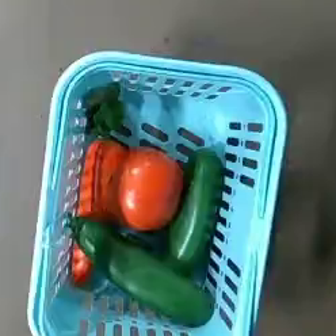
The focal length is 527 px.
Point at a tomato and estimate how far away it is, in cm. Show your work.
Pixel: (148, 189)
Endpoints: (144, 230), (155, 150)
Size in pixels = √((155 − 144)² + (230 − 150)²) = 81 px
Real size ≈ 8.3 cm
Distance = focal length × real size ÷ size in pixels = 527 × 8.3 ÷ 81 = 54.0 cm
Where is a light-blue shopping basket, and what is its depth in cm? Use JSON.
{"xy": [168, 67], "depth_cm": 43.6}
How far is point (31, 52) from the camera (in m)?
0.585
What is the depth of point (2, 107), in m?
0.592
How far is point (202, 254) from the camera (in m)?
0.565
